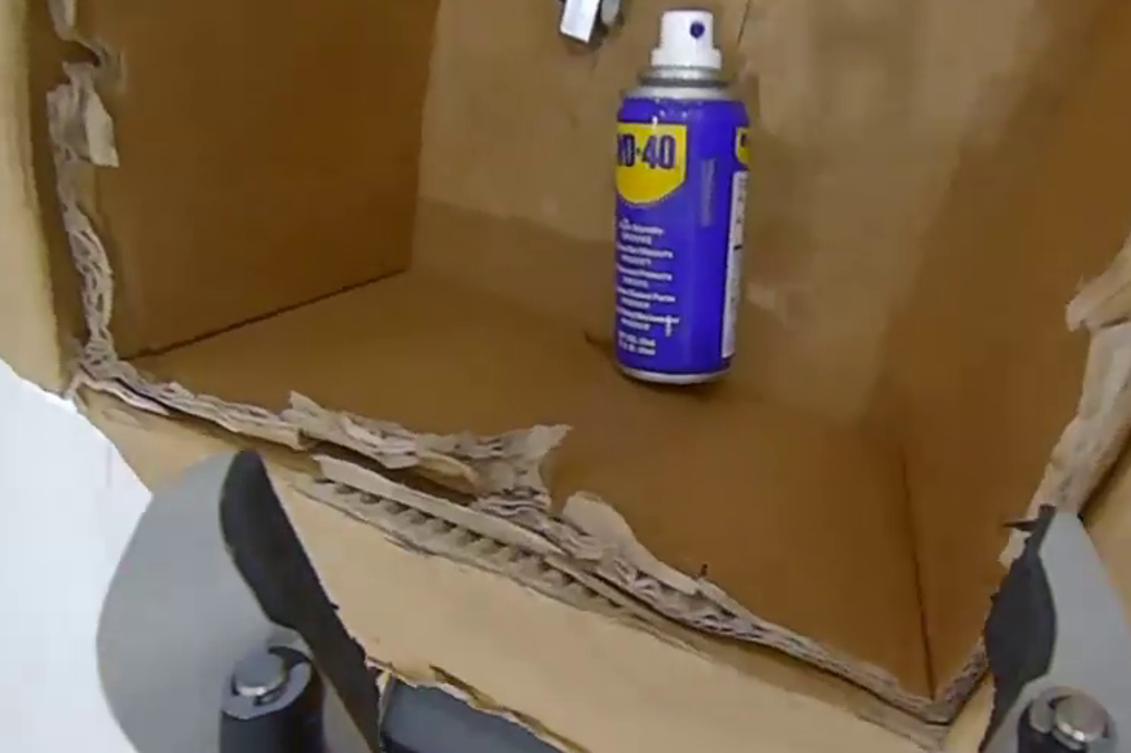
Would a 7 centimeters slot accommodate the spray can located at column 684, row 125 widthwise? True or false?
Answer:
true
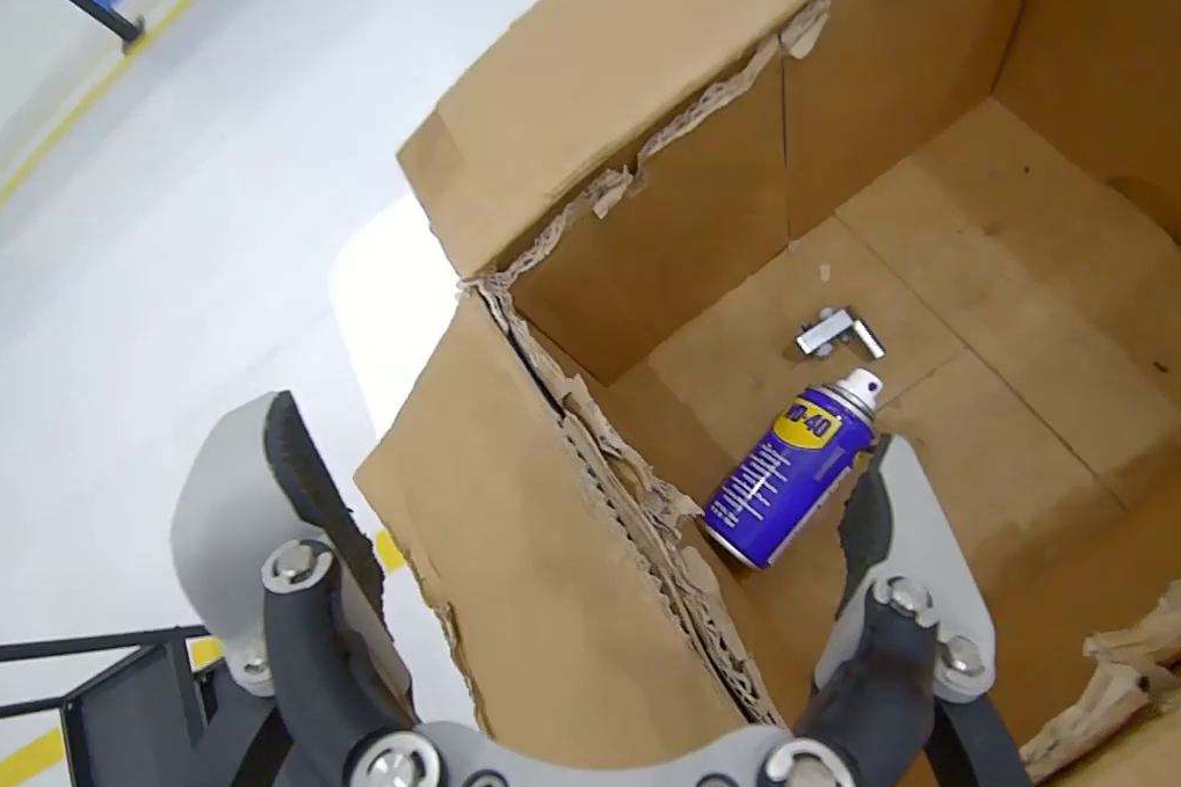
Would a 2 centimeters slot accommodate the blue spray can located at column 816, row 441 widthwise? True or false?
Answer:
false
